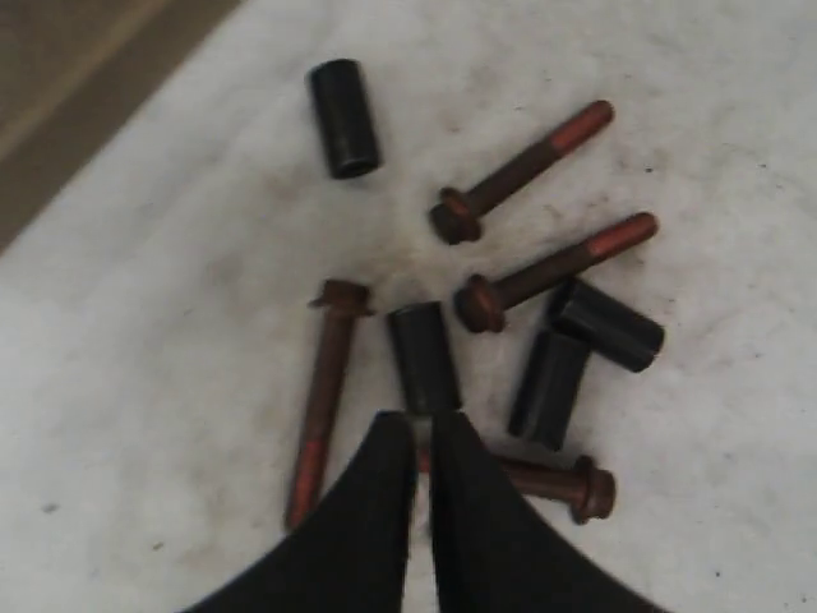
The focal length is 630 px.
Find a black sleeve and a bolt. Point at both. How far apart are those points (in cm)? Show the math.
Black sleeve: at (424, 359), depth ≈ 18.7 cm
Bolt: at (327, 396), depth ≈ 18.6 cm
Offset in the image plane ≈ 3.1 cm
Depth offset = 18.7 - 18.6 = 0.1 cm
Distance = √(offset in the image plane² + depth offset²) = √(3.1² + 0.1²) = 3.1 cm
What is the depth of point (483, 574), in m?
0.078
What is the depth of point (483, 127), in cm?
21.5
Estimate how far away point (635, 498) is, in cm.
20.5
